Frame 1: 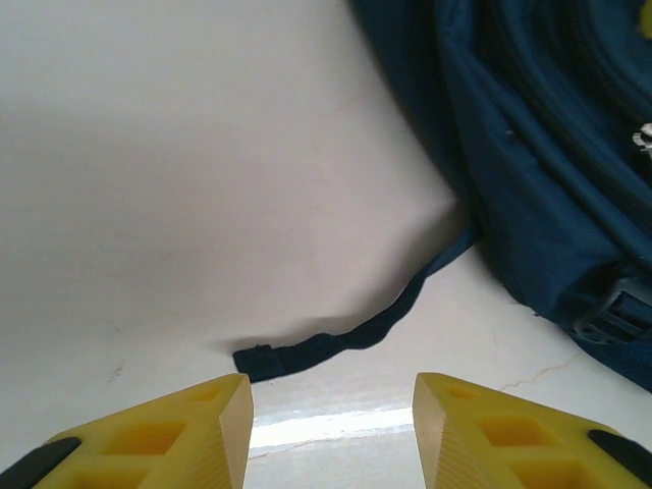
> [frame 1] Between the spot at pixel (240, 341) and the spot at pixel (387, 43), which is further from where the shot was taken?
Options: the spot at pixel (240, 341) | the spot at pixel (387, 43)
the spot at pixel (387, 43)
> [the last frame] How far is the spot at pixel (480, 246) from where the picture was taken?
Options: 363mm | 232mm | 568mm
232mm
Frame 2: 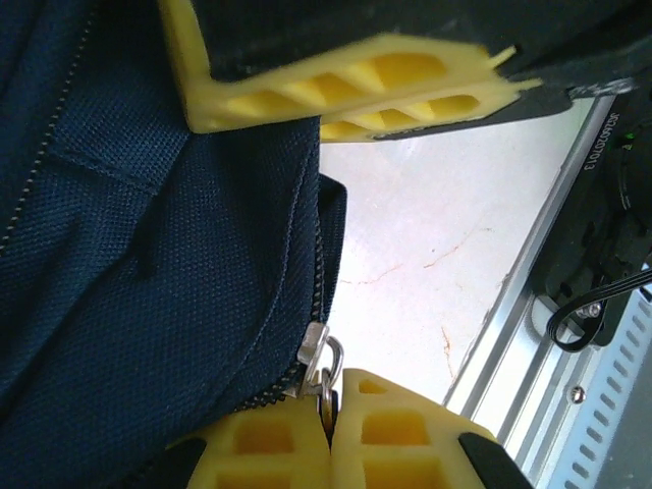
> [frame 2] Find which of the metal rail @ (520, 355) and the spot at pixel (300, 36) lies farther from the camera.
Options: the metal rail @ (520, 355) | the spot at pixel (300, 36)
the metal rail @ (520, 355)
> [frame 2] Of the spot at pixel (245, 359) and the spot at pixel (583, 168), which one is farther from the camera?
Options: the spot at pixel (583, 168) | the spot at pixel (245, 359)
the spot at pixel (583, 168)
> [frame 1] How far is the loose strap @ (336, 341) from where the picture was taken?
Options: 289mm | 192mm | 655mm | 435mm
192mm
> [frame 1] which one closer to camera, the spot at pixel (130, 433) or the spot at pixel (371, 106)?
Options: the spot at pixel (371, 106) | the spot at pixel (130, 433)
the spot at pixel (130, 433)
